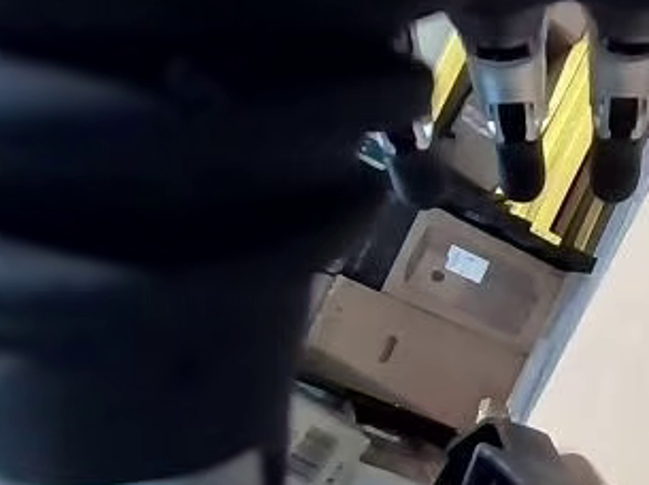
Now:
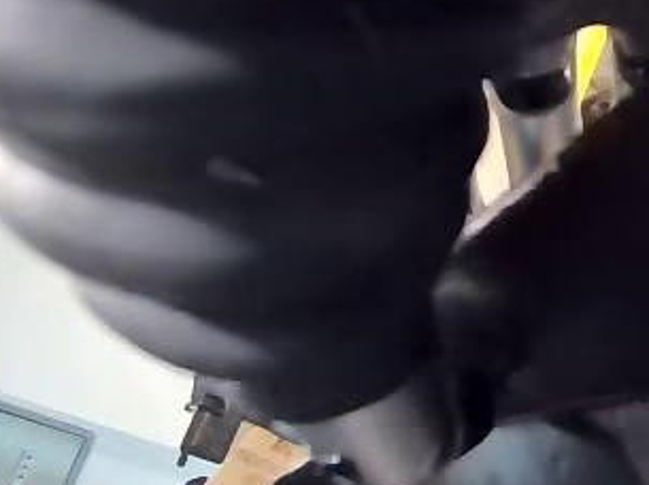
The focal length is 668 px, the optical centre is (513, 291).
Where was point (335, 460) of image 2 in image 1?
on the gripper
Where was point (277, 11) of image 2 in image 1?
on the gripper
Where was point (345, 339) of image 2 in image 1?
on the gripper
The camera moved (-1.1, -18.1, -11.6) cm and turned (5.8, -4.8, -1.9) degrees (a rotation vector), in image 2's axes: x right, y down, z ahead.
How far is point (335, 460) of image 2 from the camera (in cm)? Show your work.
Match in image 1: it moves with the camera, so can't triangulate
Estimated depth ≈ 8.4 cm
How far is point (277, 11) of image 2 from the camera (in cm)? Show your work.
Match in image 1: it moves with the camera, so can't triangulate
Estimated depth ≈ 4.7 cm
